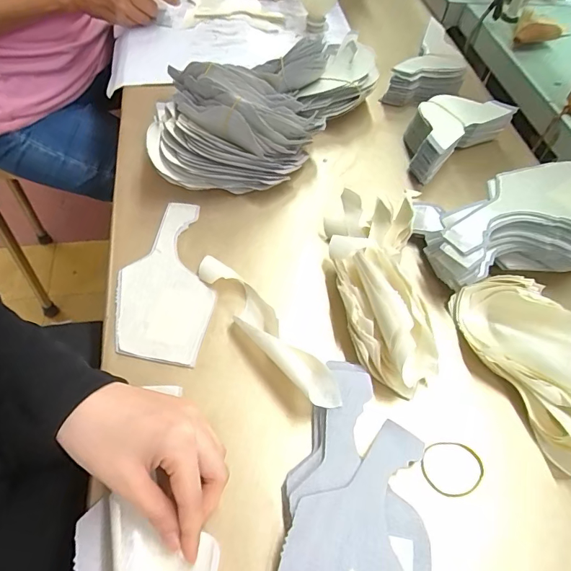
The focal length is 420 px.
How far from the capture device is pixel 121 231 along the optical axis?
43.6 centimetres

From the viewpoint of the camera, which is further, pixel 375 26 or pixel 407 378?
pixel 375 26

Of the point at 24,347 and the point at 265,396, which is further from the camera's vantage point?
the point at 265,396

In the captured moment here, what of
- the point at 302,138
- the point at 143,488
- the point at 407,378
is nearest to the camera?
the point at 143,488

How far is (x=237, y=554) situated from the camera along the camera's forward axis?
28.7 cm

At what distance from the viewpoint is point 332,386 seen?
0.336 meters

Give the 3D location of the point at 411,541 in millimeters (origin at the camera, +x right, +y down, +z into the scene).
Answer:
(83, 169, 281)

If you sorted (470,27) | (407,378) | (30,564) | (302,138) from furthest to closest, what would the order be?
(470,27), (302,138), (30,564), (407,378)

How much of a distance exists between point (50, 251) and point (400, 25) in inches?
42.65

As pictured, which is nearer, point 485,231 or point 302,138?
point 485,231

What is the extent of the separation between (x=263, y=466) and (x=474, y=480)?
15.9 cm

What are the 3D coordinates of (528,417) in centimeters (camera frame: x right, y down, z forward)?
(19.7, 10.7, 34.3)

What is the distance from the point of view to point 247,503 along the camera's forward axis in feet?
0.999

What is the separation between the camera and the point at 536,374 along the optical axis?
1.129 feet

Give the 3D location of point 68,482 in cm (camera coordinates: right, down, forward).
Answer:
(-20.3, 18.5, 39.8)

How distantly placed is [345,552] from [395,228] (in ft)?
0.942

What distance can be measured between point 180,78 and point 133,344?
331 mm

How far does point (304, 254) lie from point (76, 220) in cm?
121.6

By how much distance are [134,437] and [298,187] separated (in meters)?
0.327

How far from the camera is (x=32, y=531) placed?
14.73 inches

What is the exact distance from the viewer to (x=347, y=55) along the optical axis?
552mm

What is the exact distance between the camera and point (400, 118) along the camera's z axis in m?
0.562

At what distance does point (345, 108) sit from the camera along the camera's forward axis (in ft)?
1.746
